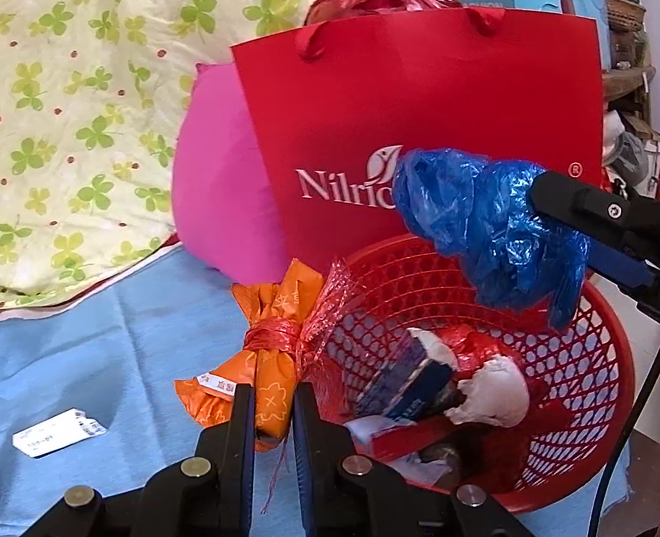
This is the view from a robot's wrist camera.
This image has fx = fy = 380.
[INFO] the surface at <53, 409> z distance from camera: 38cm
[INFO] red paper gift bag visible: Y
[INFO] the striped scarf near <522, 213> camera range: striped scarf not visible
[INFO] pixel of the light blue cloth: <86, 356>
